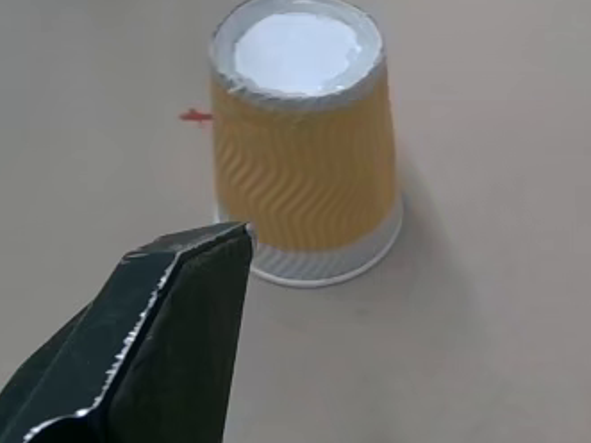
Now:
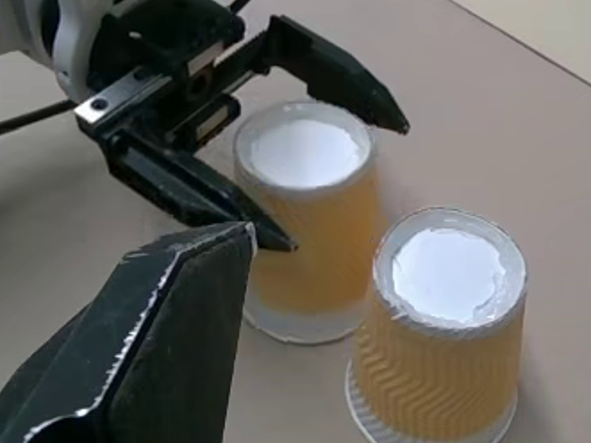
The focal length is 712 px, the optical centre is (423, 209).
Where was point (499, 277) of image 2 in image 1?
[354, 54]
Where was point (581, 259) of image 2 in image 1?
[473, 83]
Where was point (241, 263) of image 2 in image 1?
on the gripper
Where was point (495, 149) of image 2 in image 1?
out of view
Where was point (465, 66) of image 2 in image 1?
out of view
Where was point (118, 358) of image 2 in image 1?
on the gripper
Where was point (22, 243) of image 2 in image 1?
out of view
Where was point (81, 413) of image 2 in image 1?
on the gripper
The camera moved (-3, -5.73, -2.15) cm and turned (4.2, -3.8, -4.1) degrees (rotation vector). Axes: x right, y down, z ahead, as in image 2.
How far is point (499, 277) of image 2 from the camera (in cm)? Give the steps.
Match in image 1: (354, 54)
Lens distortion: small
With the camera's turn undone = (354, 54) rotated by (-4.2, 3.8, 4.1) degrees = (411, 106)
Shift in y = 106 - 277 = -171 px
Pixels from centre = 106 - 209 = -103 px
Depth = (focal length * move down - pixels from centre * move ahead) / shift = (712 * (-5.73) - (-103) * (-2.15)) / (-171) = (-4079.76 - 221.45) / (-171) = -4301.21 / (-171) = 25.2 cm
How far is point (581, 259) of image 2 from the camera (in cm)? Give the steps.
Match in image 1: (473, 83)
Lens distortion: small
With the camera's turn undone = (473, 83) rotated by (-4.2, 3.8, 4.1) degrees = (527, 141)
Shift in y = 141 - 259 = -118 px
Pixels from centre = 141 - 209 = -68 px
Depth = (focal length * move down - pixels from centre * move ahead) / shift = (712 * (-5.73) - (-68) * (-2.15)) / (-118) = (-4079.76 - 146.2) / (-118) = -4225.96 / (-118) = 35.8 cm
